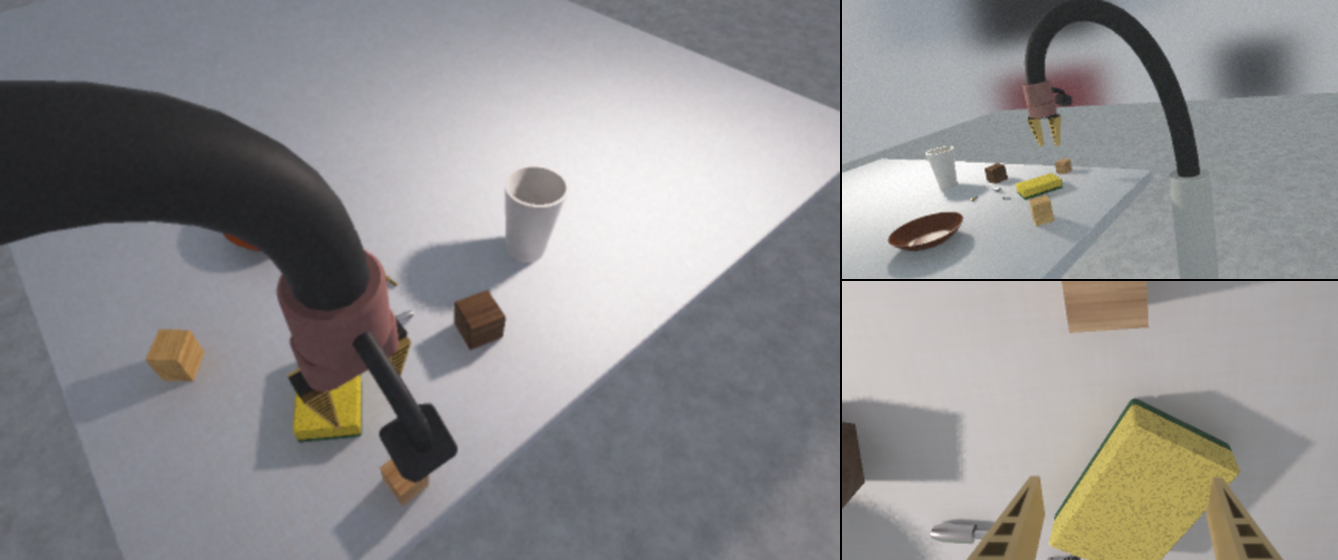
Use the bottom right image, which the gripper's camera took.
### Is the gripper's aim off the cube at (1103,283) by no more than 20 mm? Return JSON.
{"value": false}

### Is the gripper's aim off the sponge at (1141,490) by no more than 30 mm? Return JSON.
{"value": false}

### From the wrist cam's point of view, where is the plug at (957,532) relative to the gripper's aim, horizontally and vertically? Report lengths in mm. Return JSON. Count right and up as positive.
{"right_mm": -103, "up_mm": -106}

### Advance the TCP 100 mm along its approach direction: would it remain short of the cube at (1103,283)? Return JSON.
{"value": false}

